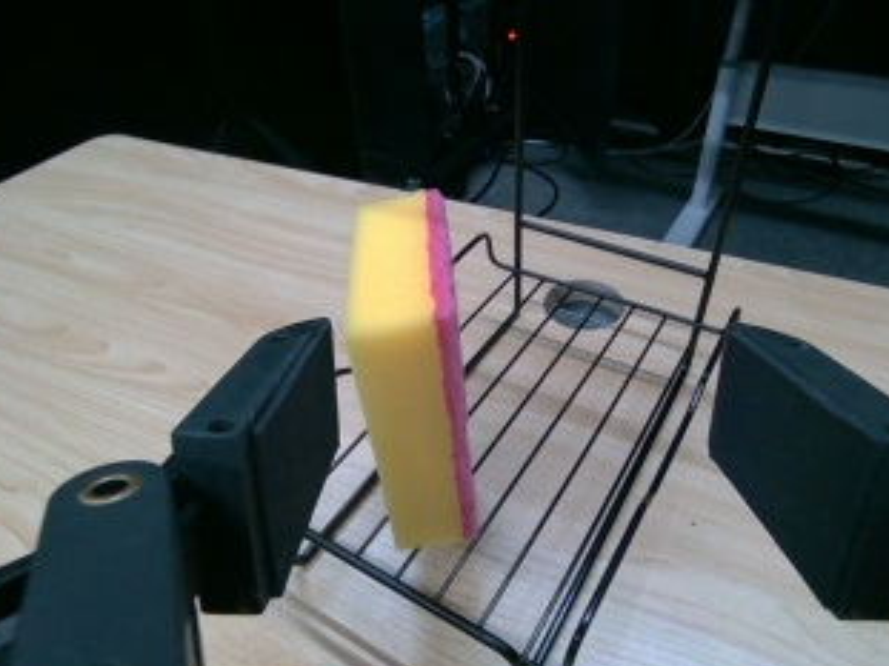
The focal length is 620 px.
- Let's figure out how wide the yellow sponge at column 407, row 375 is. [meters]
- Around 0.029 m across.
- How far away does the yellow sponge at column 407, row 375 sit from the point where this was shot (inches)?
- The depth is 6.7 in.
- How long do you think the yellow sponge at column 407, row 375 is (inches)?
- Looks like 4.9 in.
